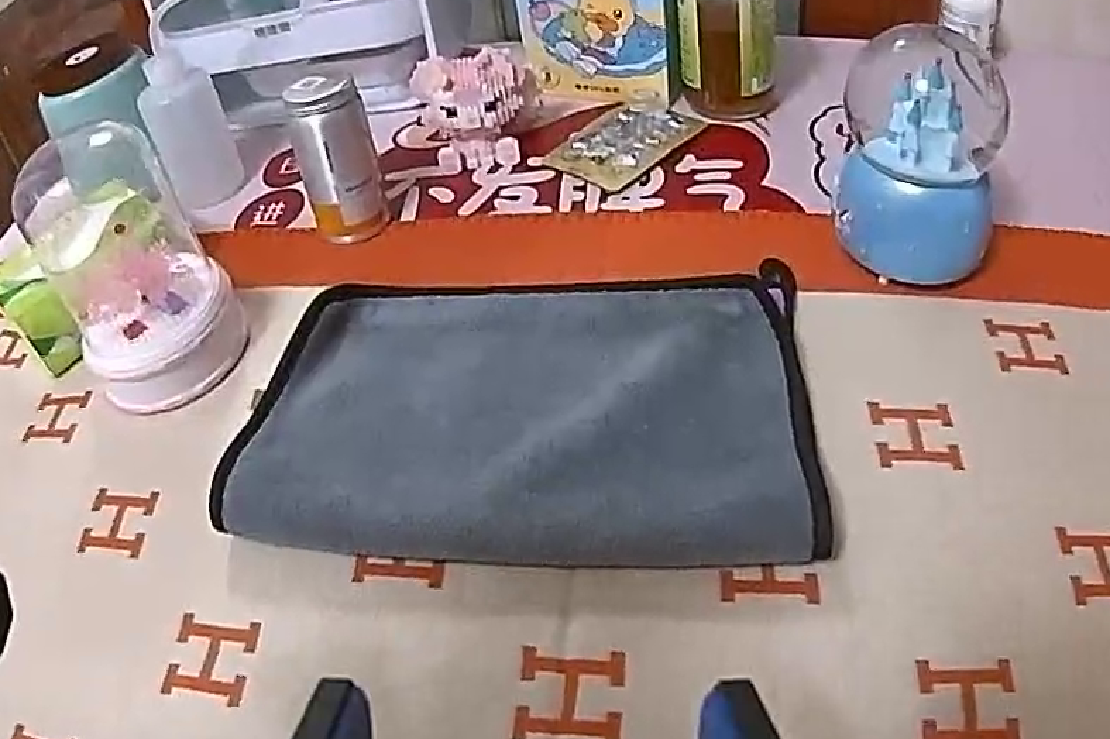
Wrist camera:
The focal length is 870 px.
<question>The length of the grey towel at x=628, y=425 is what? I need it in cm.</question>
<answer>close to 29.9 cm</answer>
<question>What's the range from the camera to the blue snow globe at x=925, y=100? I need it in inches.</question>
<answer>Roughly 16.5 in from the viewpoint.</answer>
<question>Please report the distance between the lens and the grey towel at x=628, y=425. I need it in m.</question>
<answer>The depth is 0.427 m.</answer>
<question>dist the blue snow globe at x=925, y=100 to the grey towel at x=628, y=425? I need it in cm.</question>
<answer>Approximately 25.4 cm.</answer>
